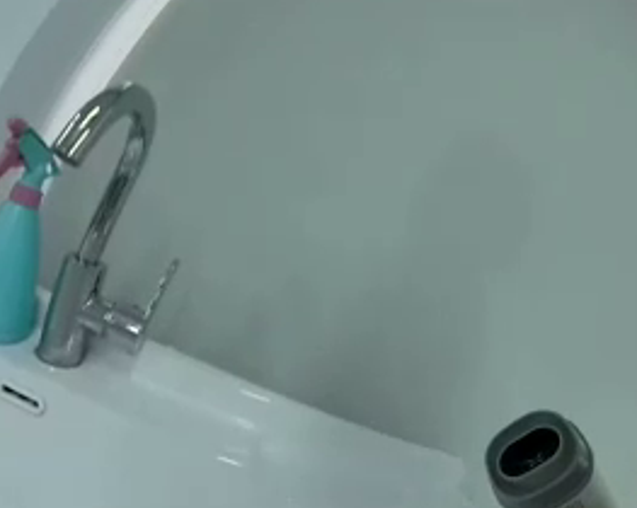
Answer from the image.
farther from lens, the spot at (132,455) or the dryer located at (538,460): The spot at (132,455).
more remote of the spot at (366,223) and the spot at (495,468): The spot at (366,223).
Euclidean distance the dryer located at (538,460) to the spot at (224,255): 48.4 cm.
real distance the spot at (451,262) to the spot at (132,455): 51.0 cm.
